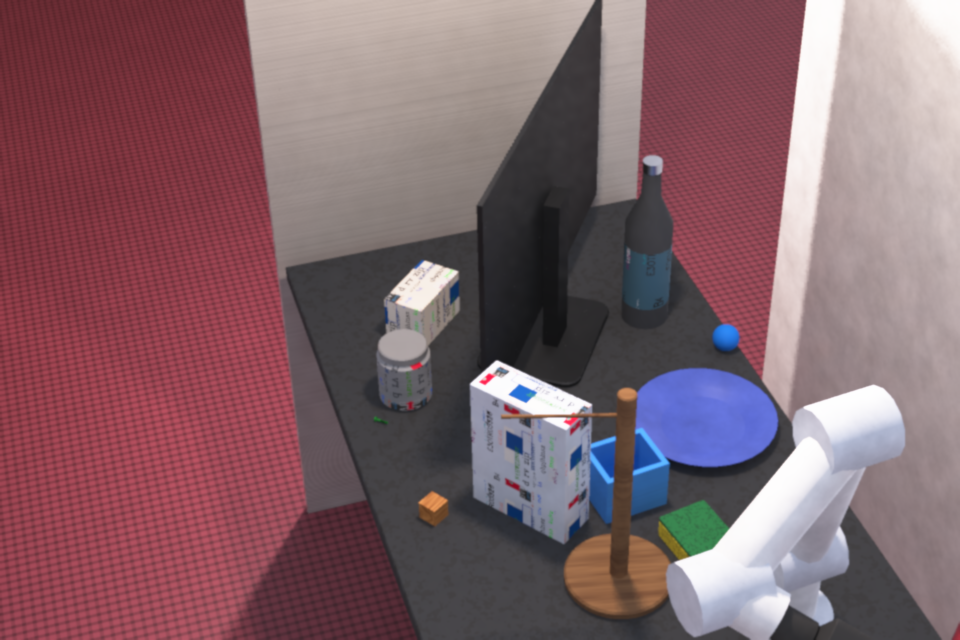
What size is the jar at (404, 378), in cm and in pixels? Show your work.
Physical span: about 12.4 cm
Endpoints: (402, 329), (406, 410)
Span in pixels = sqrt((406 - 402)^2 + (410 - 329)^2) = 81 px
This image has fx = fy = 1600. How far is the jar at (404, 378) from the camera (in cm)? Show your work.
Depth = focal length * physical span / span in pixels = 1600 * 12.4 / 81 = 244.9 cm
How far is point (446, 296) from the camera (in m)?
2.595
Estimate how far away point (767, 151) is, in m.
4.157
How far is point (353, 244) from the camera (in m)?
2.806
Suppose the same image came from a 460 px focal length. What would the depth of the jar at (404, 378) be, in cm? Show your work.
Depth = focal length * physical span / span in pixels = 460 * 12.4 / 81 = 70.4 cm
